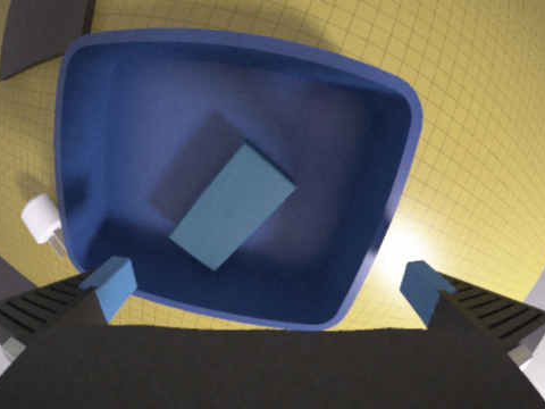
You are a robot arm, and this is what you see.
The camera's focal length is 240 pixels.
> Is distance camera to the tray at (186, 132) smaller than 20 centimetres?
yep
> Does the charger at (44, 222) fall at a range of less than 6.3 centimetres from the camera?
nope
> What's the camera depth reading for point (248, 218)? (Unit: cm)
10.9 centimetres
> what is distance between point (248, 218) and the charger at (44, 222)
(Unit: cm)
13.9 centimetres
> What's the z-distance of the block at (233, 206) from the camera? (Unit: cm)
10.6 centimetres
